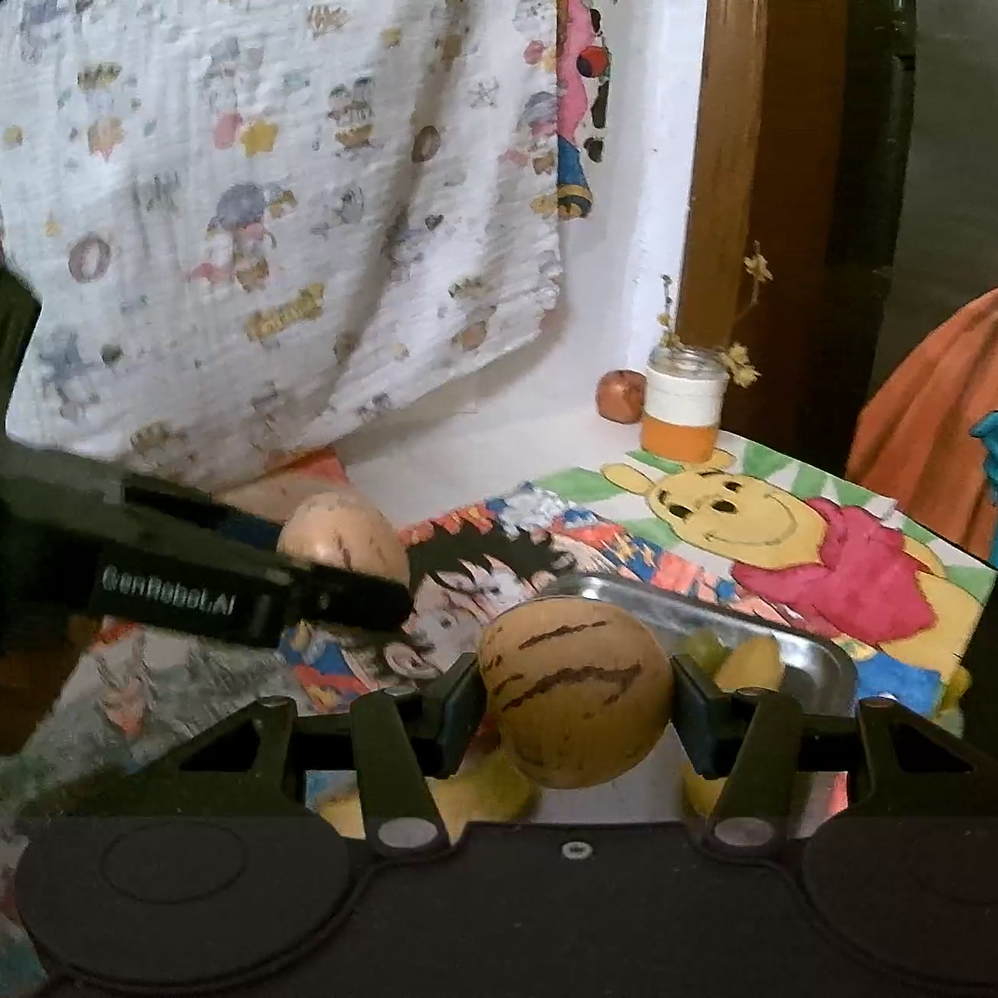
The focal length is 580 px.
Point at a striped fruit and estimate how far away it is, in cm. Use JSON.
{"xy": [576, 677], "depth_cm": 11.4}
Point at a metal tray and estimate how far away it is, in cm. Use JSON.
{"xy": [820, 673], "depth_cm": 30.9}
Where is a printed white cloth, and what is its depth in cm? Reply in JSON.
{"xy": [273, 219], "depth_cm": 34.1}
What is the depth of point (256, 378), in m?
0.395
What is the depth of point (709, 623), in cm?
34.8
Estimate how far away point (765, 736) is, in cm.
7.8
